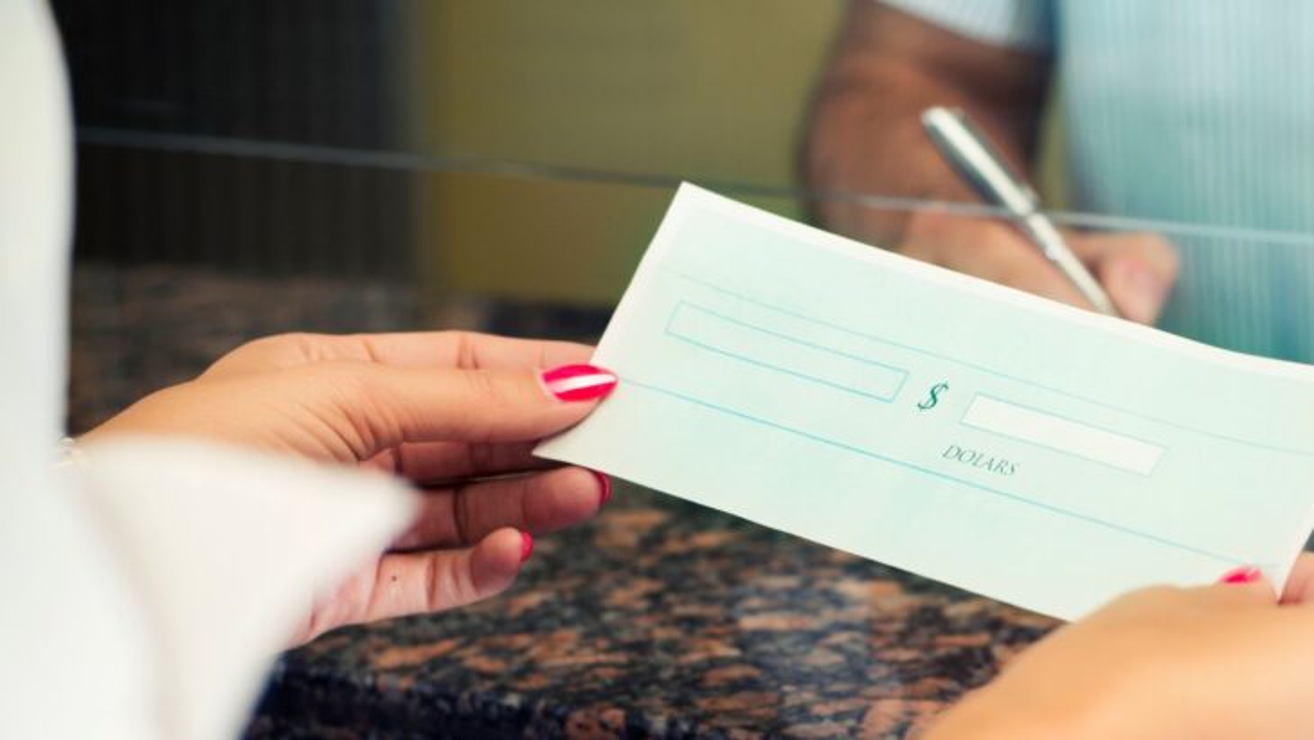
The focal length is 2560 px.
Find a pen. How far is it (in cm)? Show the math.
Position in the image: (1008, 197)
Endpoints: (929, 107), (1116, 315)
Size in the image = sqrt((1116 - 929)**2 + (315 - 107)**2) = 280 px
Actual size ~ 9.5 cm
Depth = focal length * actual size / size in the image = 2560 * 9.5 / 280 = 86.9 cm
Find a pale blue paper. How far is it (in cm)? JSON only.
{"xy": [886, 472], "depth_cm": 56.6}
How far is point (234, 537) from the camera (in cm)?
43.3
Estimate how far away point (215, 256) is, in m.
1.043
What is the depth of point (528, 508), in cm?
61.3
